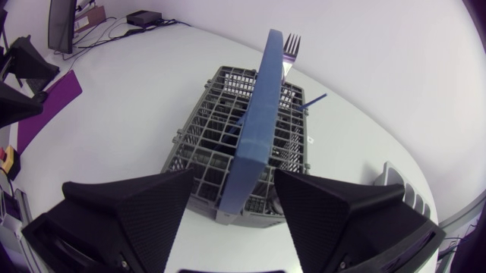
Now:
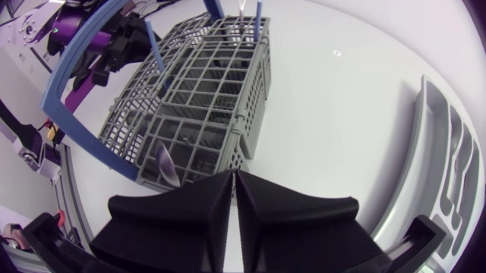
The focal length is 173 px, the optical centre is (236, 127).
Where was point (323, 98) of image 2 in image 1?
hidden
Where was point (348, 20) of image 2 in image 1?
[322, 93]
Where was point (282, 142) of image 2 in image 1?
[259, 241]
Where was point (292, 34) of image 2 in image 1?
hidden
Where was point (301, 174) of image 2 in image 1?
[275, 265]
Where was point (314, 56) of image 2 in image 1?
hidden
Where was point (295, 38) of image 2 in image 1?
hidden
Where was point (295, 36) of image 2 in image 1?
hidden
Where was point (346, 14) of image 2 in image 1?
[320, 82]
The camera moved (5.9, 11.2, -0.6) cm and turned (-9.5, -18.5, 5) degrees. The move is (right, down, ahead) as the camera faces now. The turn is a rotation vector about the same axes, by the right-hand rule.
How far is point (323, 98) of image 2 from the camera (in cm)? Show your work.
Match in image 1: hidden, so can't triangulate
Estimated depth ~ 25.1 cm
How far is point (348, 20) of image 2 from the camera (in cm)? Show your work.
Match in image 1: (322, 93)
Lens distortion: too large to triangulate
Estimated depth ~ 35.8 cm
